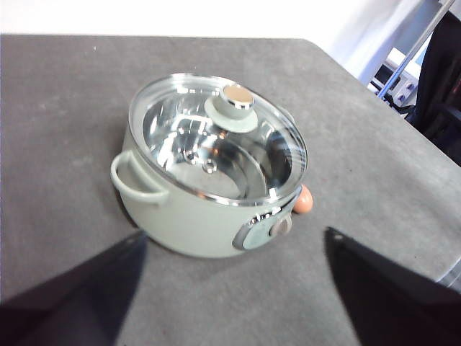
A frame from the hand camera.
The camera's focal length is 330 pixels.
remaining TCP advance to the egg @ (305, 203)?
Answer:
Around 37.7 centimeters to go.
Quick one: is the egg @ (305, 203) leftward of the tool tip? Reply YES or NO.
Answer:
NO.
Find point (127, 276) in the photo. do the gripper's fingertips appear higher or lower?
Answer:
In the photo, the gripper's fingertips appear higher than point (127, 276).
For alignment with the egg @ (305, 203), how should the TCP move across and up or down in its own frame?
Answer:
To line the gripper up with the egg @ (305, 203) in its own frame, it should move 11.5 centimeters to the right and 16.6 centimeters down.
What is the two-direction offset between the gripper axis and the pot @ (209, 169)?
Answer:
It's 4.4 centimeters to the left and 11.0 centimeters down in the gripper's frame.
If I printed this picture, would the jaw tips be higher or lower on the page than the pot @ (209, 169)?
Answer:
In the picture, the jaw tips appear lower than the pot @ (209, 169).
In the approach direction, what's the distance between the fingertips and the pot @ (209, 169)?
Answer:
Around 39.3 centimeters forward.
